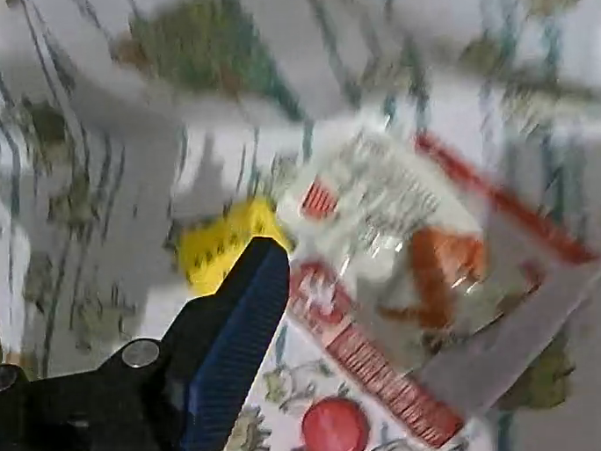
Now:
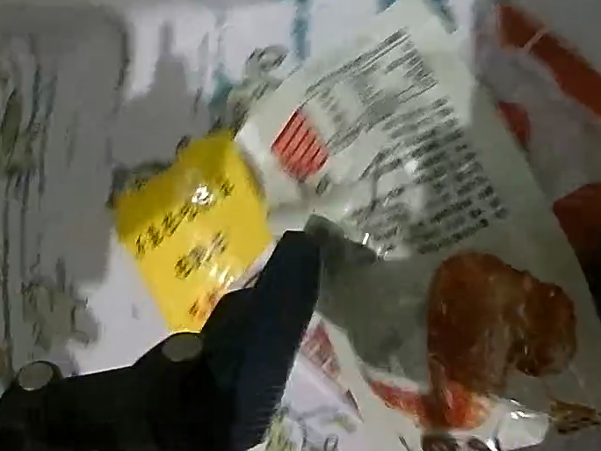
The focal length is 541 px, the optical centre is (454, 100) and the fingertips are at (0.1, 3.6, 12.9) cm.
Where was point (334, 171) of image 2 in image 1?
[341, 209]
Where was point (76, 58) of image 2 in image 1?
[143, 150]
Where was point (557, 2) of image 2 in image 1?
[448, 129]
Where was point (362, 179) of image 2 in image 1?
[355, 210]
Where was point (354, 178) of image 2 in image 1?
[352, 210]
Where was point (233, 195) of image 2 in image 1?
[265, 231]
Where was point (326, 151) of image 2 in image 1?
[335, 199]
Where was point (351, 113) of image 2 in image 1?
[346, 178]
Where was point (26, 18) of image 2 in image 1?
[128, 116]
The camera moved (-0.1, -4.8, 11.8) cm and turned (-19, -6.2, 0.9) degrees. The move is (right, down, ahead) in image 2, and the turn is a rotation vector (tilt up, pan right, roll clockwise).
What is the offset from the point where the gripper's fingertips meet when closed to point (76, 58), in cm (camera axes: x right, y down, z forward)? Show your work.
Same point in image 1: (143, 150)
Lens distortion: too large to triangulate
Estimated depth ≈ 17.9 cm
Right of the camera ≈ -15.2 cm
Down from the camera ≈ -1.7 cm
Offset = (right, down, depth) − fingertips = (-15.2, -1.7, 17.9) − (0.1, 3.6, 12.9) = (-15.3, -5.3, 5.0) cm
Is that point where the fingertips would close? no
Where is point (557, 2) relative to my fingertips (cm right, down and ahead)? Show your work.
Same point in image 1: (448, 129)
Lens distortion: small
Corrected for the turn = (448, 129) rotated by (19, 6.2, -0.9) degrees = (507, -55)
Disparity in y = -55 − 2 = -57 px
Pixels from centre = -55 − 100 = -155 px
Depth = (focal length × move down − pixels from centre × move ahead) / disparity = (541 × (-4.8) − (-155) × 11.8) / (-57) = (-2596.8 − (-1829)) / (-57) = -767.8 / (-57) = 13.5 cm
Right of the camera = (x − centre x) × depth / focal length = (557 − 454) × 13.5 / 541 = 2.6 cm
Down from the camera = (y − centre y) × depth / focal length = (2 − 100) × 13.5 / 541 = -2.4 cm
Offset = (right, down, depth) − fingertips = (2.6, -2.4, 13.5) − (0.1, 3.6, 12.9) = (2.5, -6.0, 0.6) cm
Is that point where the fingertips would close? no
